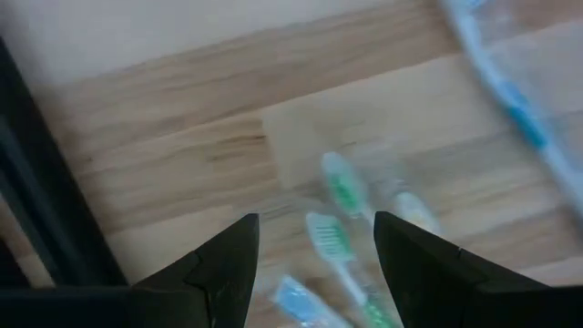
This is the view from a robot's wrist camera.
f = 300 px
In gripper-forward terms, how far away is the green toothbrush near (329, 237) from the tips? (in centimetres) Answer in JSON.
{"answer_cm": 4.2}
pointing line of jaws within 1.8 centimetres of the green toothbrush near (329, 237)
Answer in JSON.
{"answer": false}
